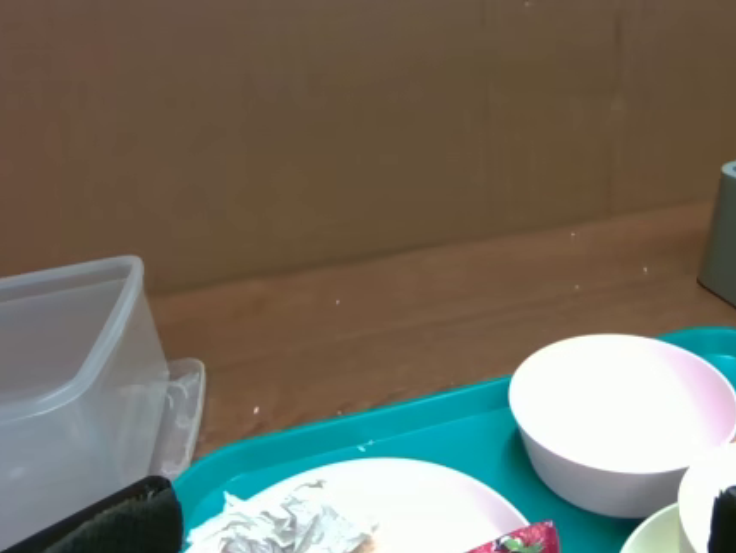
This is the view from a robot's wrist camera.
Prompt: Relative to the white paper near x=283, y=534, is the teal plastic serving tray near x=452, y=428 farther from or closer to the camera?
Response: farther

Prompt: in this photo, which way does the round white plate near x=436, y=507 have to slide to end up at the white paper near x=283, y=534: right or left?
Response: left

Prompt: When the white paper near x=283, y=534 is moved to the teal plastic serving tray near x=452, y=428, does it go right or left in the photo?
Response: right

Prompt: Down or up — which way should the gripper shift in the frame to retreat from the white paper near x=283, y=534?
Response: up

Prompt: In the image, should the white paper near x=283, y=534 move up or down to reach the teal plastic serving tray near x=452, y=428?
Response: up

